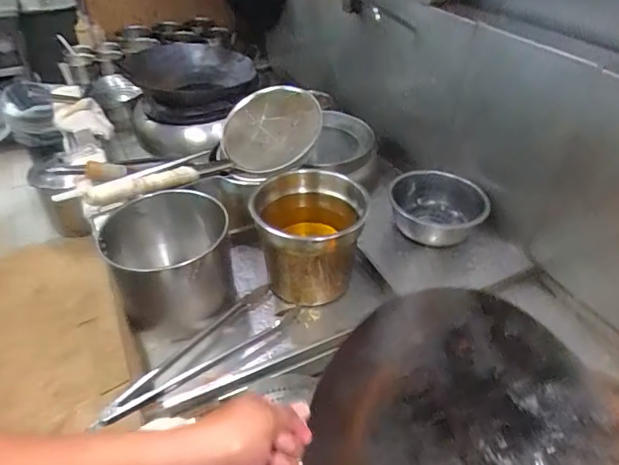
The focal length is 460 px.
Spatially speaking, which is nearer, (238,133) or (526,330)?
(526,330)

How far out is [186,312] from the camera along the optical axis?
2.999 feet

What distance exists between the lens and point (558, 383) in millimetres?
648

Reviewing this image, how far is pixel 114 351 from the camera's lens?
1755 millimetres

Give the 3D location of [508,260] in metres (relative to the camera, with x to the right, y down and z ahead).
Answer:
(0.477, 0.067, 1.098)

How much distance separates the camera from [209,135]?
5.091 feet

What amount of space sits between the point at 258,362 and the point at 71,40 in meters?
2.05

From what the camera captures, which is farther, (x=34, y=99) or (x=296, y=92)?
(x=34, y=99)

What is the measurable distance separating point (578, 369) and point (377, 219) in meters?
0.65

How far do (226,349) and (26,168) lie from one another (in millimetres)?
2064

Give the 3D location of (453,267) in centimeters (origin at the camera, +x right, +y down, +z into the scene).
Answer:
(33.9, 8.3, 107.7)

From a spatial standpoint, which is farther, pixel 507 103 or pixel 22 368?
pixel 22 368

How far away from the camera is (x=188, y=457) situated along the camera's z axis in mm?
366

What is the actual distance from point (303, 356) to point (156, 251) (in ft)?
1.44

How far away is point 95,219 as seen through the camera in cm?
119.3

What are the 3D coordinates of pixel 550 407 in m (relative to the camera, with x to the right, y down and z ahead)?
(0.338, 0.245, 0.645)

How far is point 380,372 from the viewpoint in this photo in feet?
1.83

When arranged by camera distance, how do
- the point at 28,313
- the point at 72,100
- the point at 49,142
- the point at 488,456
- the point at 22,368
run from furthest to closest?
the point at 49,142, the point at 28,313, the point at 22,368, the point at 72,100, the point at 488,456

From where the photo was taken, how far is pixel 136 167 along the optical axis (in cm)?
140.3

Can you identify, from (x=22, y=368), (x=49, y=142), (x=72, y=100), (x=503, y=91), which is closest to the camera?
(x=503, y=91)

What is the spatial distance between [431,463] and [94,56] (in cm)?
206.5

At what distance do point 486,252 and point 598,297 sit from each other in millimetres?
251

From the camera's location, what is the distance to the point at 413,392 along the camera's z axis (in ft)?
1.99
